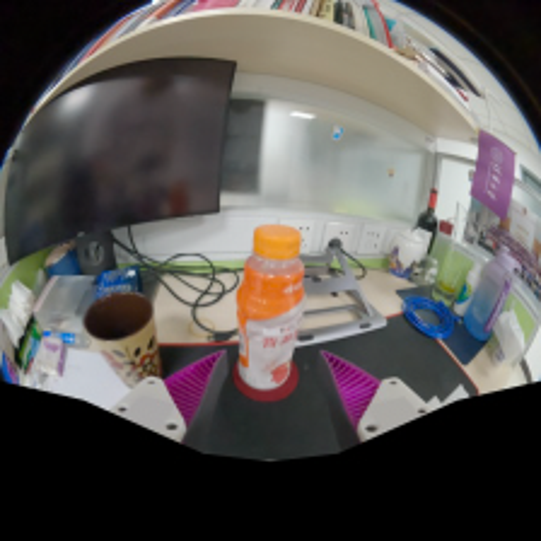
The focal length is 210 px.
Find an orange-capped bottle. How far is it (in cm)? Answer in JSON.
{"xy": [271, 291], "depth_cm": 16.7}
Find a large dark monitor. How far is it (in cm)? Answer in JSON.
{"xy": [138, 141], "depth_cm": 24.1}
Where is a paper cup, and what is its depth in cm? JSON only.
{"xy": [119, 324], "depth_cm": 21.4}
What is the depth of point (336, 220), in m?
0.496
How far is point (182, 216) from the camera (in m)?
0.352
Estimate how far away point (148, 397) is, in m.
0.072
